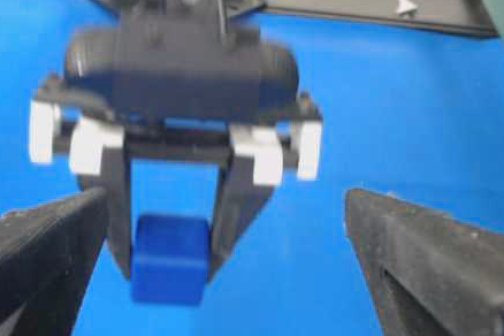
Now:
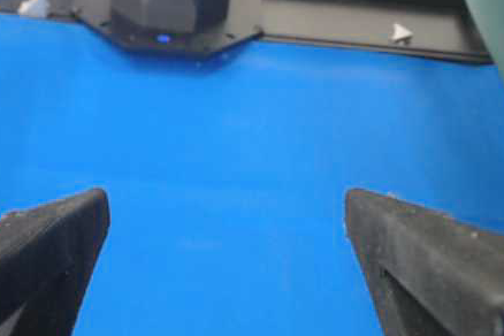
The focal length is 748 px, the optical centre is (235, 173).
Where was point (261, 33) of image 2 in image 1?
[264, 5]
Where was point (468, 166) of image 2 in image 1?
[473, 139]
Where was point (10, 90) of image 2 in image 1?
[11, 60]
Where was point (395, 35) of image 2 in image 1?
[400, 8]
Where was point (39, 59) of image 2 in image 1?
[40, 30]
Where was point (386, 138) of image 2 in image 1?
[390, 111]
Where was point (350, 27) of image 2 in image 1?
[354, 0]
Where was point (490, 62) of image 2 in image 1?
[496, 36]
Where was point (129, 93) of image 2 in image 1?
hidden
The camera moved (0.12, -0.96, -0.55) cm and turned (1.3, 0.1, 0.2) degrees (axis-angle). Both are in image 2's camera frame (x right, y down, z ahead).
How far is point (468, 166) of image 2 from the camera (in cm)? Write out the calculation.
Match in image 1: (473, 139)
Lens distortion: small
Without the rotation = (473, 139) rotated by (-1.3, -0.1, -0.2) degrees = (471, 155)
Parallax in y = 155 - 166 = -11 px
Pixels from centre = 155 - 173 = -18 px
Depth = (focal length · move down - pixels from centre · move ahead) / parallax = (748 · (-0.96) - (-18) · (-0.55)) / (-11) = (-718.08 - 9.9) / (-11) = -727.98 / (-11) = 66.2 cm
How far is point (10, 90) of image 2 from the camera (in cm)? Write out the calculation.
Match in image 1: (11, 60)
Lens distortion: small
Without the rotation = (11, 60) rotated by (-1.3, -0.1, -0.2) degrees = (10, 78)
Parallax in y = 78 - 90 = -12 px
Pixels from centre = 78 - 173 = -95 px
Depth = (focal length · move down - pixels from centre · move ahead) / parallax = (748 · (-0.96) - (-95) · (-0.55)) / (-12) = (-718.08 - 52.25) / (-12) = -770.33 / (-12) = 64.2 cm
